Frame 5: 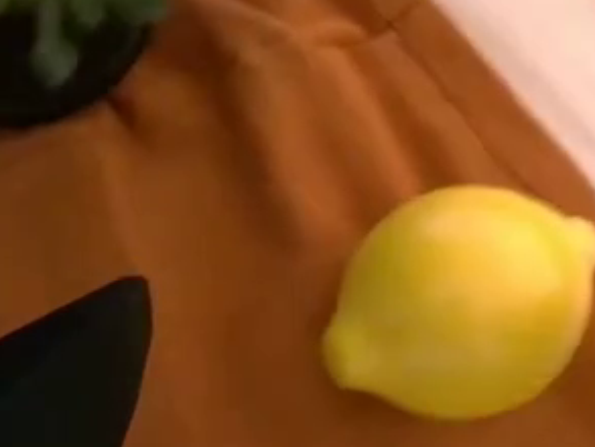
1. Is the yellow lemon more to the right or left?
right
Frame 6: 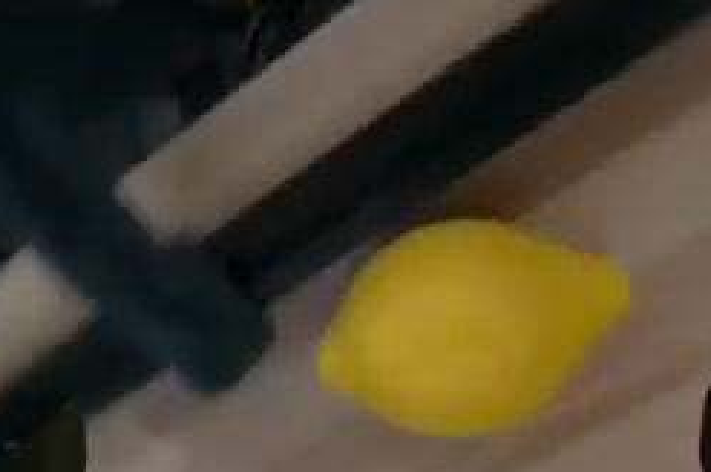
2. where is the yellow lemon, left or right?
right
